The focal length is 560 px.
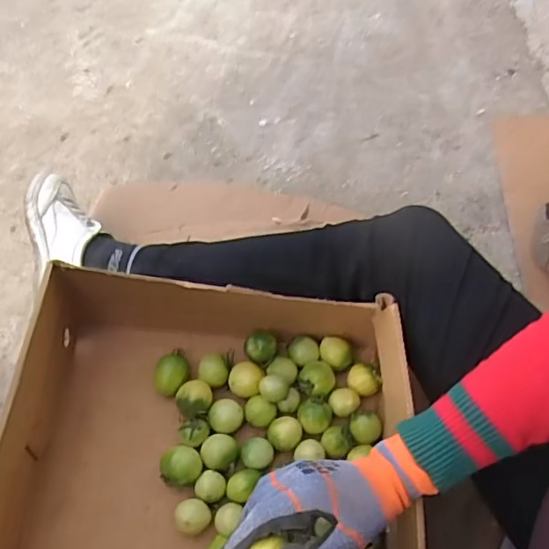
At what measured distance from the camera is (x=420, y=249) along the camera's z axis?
54.9 cm

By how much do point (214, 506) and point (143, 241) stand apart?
0.38 m

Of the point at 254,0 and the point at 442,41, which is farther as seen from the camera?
the point at 254,0

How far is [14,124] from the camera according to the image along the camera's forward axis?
1018 mm

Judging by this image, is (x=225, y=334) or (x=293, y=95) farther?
(x=293, y=95)

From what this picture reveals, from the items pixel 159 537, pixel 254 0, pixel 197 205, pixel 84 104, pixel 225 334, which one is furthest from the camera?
pixel 254 0

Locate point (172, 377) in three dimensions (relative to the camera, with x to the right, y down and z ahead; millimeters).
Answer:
(-101, 105, 567)

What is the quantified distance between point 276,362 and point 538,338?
0.27 m

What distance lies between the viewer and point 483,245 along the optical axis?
78.9 cm

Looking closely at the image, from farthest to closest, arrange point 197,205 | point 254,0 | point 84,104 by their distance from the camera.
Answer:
point 254,0, point 84,104, point 197,205

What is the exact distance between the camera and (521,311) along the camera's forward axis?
0.52m

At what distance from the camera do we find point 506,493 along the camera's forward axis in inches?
19.58

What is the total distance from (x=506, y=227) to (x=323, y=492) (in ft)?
1.85

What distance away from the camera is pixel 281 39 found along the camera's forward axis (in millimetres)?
1061

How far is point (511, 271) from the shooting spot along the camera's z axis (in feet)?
2.49

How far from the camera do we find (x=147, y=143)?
3.141 ft

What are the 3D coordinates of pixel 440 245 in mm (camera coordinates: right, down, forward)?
(163, -28, 543)

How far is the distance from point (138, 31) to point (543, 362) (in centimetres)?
101.5

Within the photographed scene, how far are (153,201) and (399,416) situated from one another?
46.0 centimetres

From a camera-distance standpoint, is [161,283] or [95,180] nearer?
[161,283]

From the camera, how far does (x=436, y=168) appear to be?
0.88m

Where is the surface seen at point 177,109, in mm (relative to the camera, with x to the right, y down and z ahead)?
(-165, -282, 1013)

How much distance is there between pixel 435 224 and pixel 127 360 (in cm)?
34.4
